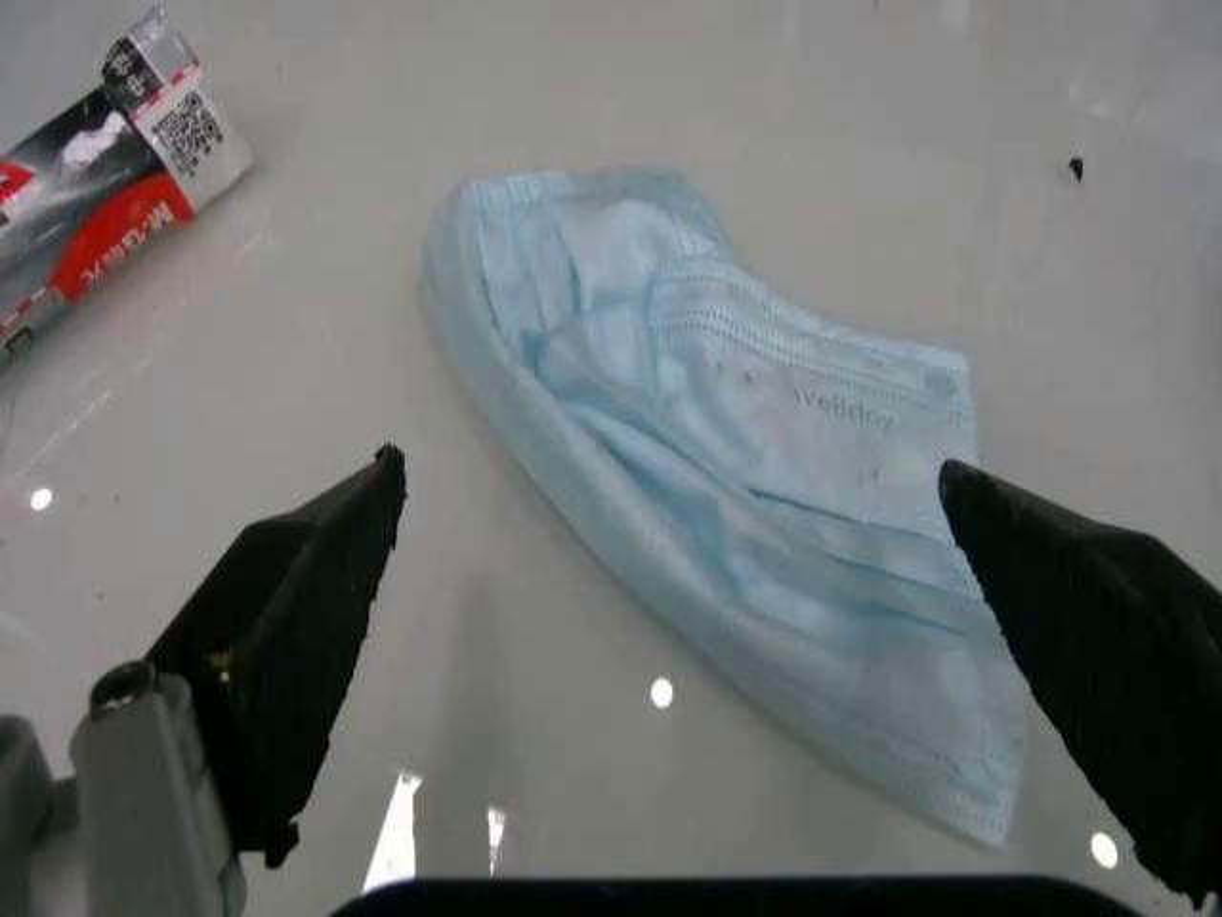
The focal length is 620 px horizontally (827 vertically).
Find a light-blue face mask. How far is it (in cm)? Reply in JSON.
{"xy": [739, 449], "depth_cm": 15.3}
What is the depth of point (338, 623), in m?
0.093
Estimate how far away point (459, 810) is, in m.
0.123
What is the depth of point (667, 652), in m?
0.135
